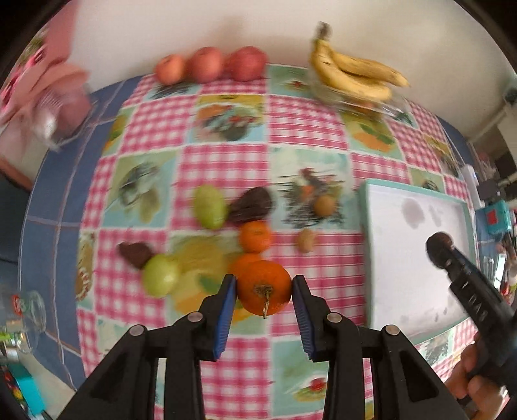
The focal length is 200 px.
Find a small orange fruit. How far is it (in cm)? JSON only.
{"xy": [255, 234], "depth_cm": 20.5}
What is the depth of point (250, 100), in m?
0.285
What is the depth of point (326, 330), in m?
0.069
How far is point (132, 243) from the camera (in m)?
0.219
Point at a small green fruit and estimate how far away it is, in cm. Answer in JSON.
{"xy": [210, 209], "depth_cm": 20.5}
